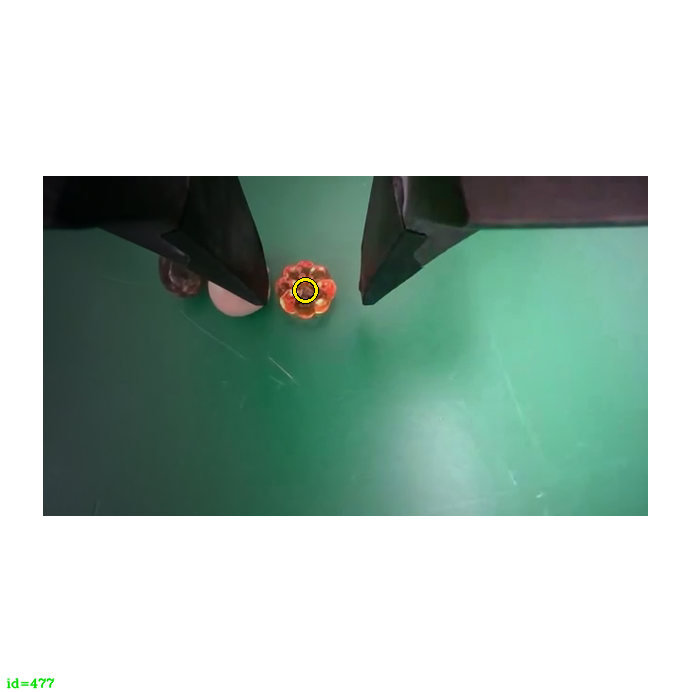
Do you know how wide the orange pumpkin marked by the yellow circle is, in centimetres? 2.4cm
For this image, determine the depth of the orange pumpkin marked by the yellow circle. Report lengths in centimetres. 12.3cm
